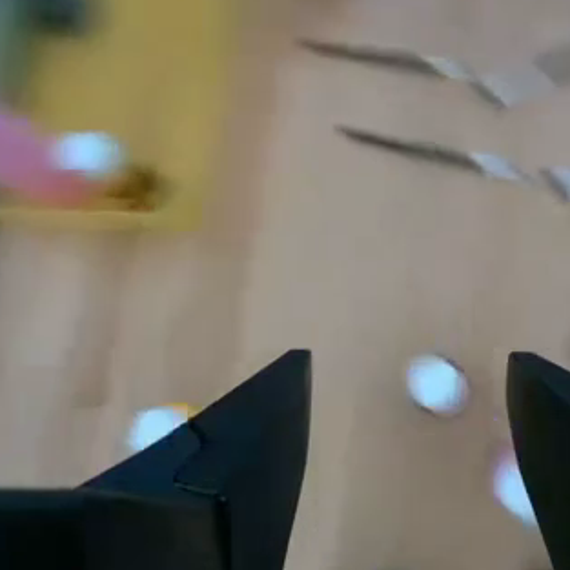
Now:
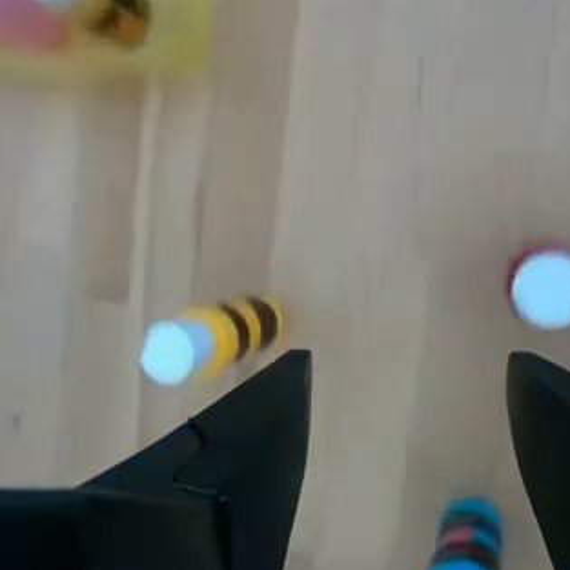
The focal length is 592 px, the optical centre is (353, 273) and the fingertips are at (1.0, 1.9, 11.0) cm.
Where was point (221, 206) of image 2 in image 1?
[193, 330]
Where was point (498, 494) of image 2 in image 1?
out of view
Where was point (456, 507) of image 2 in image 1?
out of view
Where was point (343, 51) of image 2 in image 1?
[295, 221]
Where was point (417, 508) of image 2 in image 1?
out of view
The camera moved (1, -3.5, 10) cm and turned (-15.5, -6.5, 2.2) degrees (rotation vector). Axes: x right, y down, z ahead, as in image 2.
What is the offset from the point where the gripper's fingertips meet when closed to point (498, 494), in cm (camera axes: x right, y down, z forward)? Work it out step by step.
In image 1: out of view, so can't triangulate
Depth by eye ≈ 32.1 cm
Right of the camera = (x − centre x) × depth / focal length = (498 − 353) × 32.1 / 592 = 7.9 cm
Down from the camera = (y − centre y) × depth / focal length = (494 − 273) × 32.1 / 592 = 12.0 cm
Offset = (right, down, depth) − fingertips = (7.9, 12.0, 32.1) − (1.0, 1.9, 11.0) = (6.9, 10.1, 21.1) cm
Between the fingers? no
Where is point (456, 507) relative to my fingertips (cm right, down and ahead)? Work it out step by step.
In image 1: out of view, so can't triangulate
Depth by eye ≈ 32.4 cm
Right of the camera = (x − centre x) × depth / focal length = (456 − 353) × 32.4 / 592 = 5.6 cm
Down from the camera = (y − centre y) × depth / focal length = (507 − 273) × 32.4 / 592 = 12.8 cm
Offset = (right, down, depth) − fingertips = (5.6, 12.8, 32.4) − (1.0, 1.9, 11.0) = (4.6, 10.9, 21.4) cm
Between the fingers? no
